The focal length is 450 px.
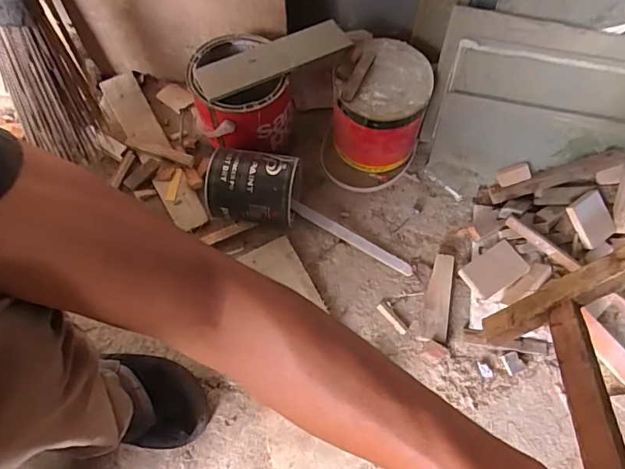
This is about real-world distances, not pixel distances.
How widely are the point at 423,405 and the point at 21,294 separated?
0.749 ft

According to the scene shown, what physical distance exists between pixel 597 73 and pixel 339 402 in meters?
0.67

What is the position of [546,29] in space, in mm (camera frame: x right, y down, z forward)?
(350, -307, 655)

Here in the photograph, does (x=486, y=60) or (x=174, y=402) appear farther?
(x=486, y=60)

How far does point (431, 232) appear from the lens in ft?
2.44

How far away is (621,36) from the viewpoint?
64.2 centimetres

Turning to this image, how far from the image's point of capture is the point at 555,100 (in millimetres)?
686

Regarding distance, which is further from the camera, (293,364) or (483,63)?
(483,63)

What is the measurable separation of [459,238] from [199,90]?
464 mm

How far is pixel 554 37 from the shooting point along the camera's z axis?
65.5cm

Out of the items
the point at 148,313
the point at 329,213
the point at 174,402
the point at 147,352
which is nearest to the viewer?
the point at 148,313

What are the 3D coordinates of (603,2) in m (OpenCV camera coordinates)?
(0.425, -0.338, 0.633)

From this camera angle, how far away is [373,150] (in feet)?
2.35

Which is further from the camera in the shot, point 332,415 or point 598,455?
point 598,455

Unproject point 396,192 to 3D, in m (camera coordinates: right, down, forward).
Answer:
(0.145, -0.072, 0.772)

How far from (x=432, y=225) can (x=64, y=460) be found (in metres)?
0.62

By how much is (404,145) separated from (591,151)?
0.984ft

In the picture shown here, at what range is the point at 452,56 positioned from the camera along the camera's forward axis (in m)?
0.68

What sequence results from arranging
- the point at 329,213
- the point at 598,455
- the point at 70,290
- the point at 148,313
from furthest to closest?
the point at 329,213, the point at 598,455, the point at 148,313, the point at 70,290

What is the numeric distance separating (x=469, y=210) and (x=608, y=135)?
0.24 metres

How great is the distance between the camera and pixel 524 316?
17.67 inches

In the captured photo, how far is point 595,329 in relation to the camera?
64.6 centimetres

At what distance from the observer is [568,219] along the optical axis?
70.3 cm
